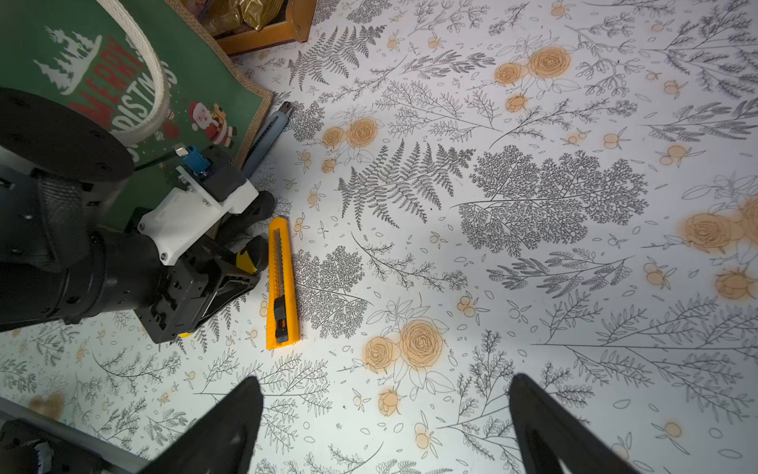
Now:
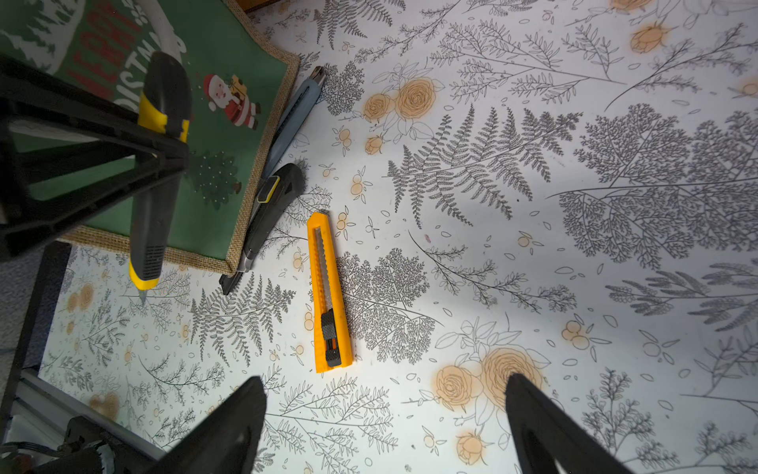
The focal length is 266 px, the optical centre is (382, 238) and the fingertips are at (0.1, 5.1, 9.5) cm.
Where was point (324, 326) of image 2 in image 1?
[276, 308]
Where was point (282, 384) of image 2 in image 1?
[235, 365]
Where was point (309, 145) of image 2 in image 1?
[276, 164]
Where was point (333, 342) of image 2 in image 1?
[282, 321]
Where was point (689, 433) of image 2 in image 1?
[536, 372]
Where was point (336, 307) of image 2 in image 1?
[288, 294]
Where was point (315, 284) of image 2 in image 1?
[271, 276]
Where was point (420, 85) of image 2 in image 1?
[366, 122]
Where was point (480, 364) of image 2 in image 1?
[399, 334]
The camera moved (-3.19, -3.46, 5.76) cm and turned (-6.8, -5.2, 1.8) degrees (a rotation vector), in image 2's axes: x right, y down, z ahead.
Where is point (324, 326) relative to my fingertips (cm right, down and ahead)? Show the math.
Same point in image 1: (276, 308)
Lens distortion: small
With the camera's turn undone = (276, 308) rotated by (6.8, 5.2, -1.8) degrees = (307, 276)
Disparity in y = 276 - 326 = -50 px
Pixels from centre = 276 - 238 = 38 px
Depth = (focal length · move down - pixels from centre · move ahead) / disparity = (266 · (-3.46) - 38 · 5.76) / (-50) = (-920.36 - 218.88) / (-50) = -1139.24 / (-50) = 22.8 cm
Right of the camera ≈ -4.9 cm
Down from the camera ≈ 7.0 cm
Offset = (right, down, depth) - fingertips = (-4.9, 7.0, 22.8) - (0.1, 5.1, 9.5) = (-5.0, 1.9, 13.3) cm
Between the fingers? no
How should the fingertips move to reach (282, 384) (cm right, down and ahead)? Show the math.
Same point in image 1: (235, 365)
Lens distortion: small
With the camera's turn undone = (235, 365) rotated by (6.8, 5.2, -1.8) degrees = (274, 327)
Disparity in y = 327 - 384 = -57 px
Pixels from centre = 327 - 238 = 89 px
Depth = (focal length · move down - pixels from centre · move ahead) / disparity = (266 · (-3.46) - 89 · 5.76) / (-57) = (-920.36 - 512.64) / (-57) = -1433 / (-57) = 25.1 cm
Right of the camera ≈ -9.5 cm
Down from the camera ≈ 12.8 cm
Offset = (right, down, depth) - fingertips = (-9.5, 12.8, 25.1) - (0.1, 5.1, 9.5) = (-9.6, 7.7, 15.6) cm
Between the fingers? no
